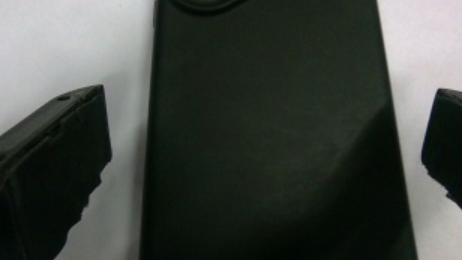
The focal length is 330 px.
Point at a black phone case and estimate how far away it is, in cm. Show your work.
Location: (270, 133)
Edges: (152, 87), (389, 87)
Size in pixels = 389 − 152 = 237 px
True size ≈ 7.4 cm
Distance = focal length × true size ÷ size in pixels = 330 × 7.4 ÷ 237 = 10.3 cm
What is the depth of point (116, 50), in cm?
11.2
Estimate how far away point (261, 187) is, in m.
0.092
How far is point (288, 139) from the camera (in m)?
0.096
